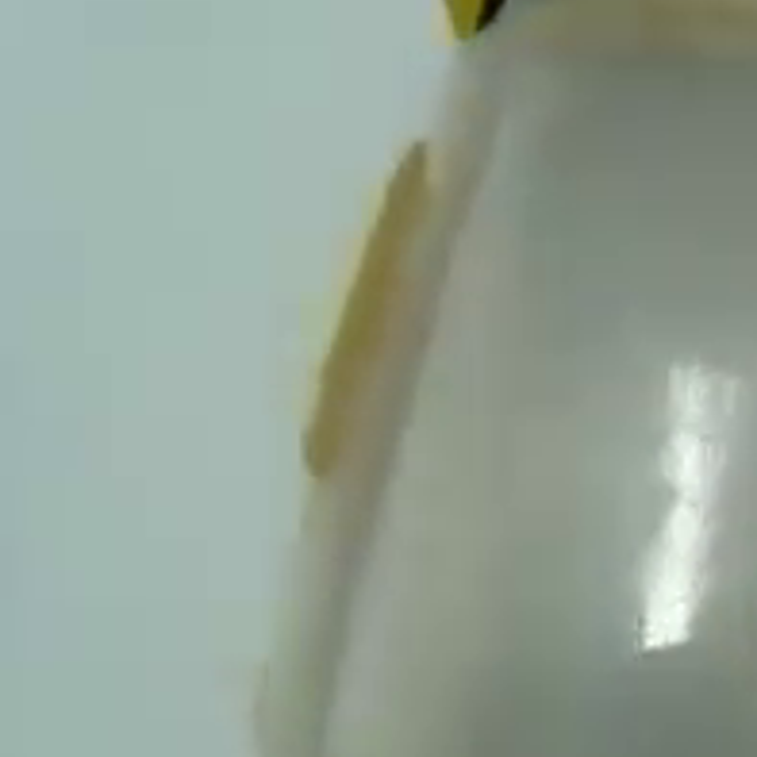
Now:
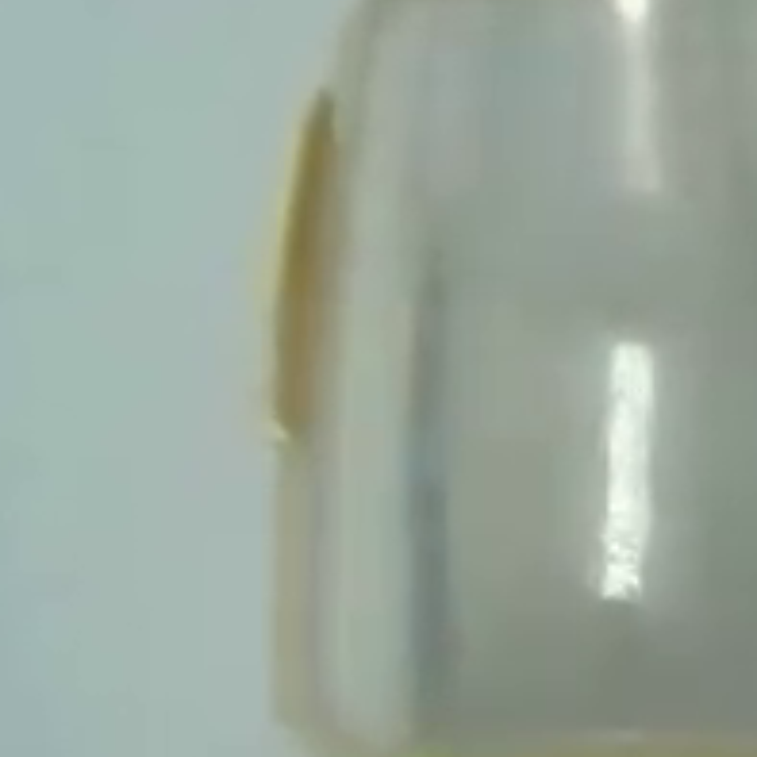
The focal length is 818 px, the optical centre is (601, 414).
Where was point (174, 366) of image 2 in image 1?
[251, 6]
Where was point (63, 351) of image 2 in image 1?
[129, 8]
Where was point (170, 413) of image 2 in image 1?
[234, 43]
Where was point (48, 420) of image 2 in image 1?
[90, 66]
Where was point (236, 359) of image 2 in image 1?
out of view
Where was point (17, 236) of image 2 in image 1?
out of view
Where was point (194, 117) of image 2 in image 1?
out of view
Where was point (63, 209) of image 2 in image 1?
out of view
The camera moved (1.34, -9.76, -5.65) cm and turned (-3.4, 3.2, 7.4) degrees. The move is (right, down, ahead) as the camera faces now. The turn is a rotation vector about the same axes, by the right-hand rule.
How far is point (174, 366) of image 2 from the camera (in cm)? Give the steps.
Match in image 1: (251, 6)
Lens distortion: too large to triangulate
Depth ≈ 24.0 cm
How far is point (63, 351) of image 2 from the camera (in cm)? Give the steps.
Match in image 1: (129, 8)
Lens distortion: too large to triangulate
Depth ≈ 24.5 cm
